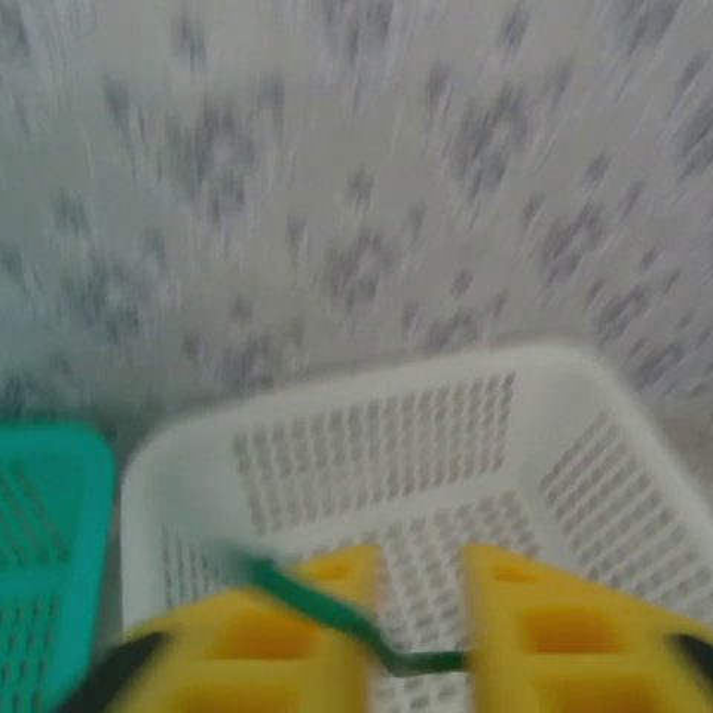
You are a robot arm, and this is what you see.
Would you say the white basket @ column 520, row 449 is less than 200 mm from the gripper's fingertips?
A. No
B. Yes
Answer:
A.
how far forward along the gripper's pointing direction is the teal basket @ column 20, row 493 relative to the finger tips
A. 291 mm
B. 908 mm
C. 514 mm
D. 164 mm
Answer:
D.
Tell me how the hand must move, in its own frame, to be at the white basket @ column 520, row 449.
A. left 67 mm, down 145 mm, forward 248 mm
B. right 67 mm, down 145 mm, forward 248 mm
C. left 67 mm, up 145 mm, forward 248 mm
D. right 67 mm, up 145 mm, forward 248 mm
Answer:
B.
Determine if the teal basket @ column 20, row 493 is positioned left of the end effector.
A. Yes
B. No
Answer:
A.
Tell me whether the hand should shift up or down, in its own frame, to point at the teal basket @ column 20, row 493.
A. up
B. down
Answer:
B.
